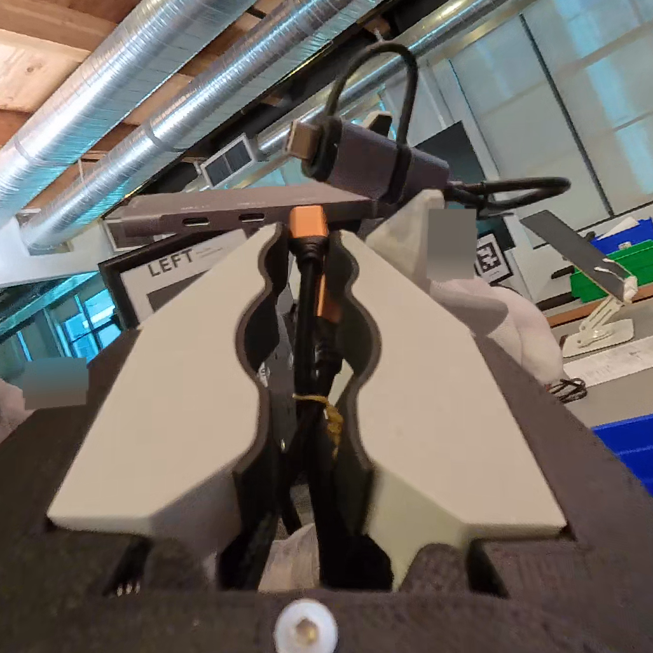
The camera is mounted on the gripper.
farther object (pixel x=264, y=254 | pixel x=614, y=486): Pixel x=264, y=254.
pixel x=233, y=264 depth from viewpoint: 0.4 ft.
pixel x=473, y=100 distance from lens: 15.8 ft.
